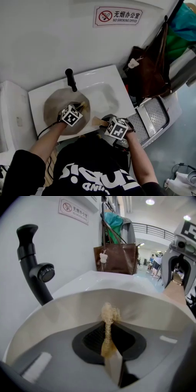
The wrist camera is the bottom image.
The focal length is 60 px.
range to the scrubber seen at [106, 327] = 96 millimeters
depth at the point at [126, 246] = 339 millimeters
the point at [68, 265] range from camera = 280 millimeters
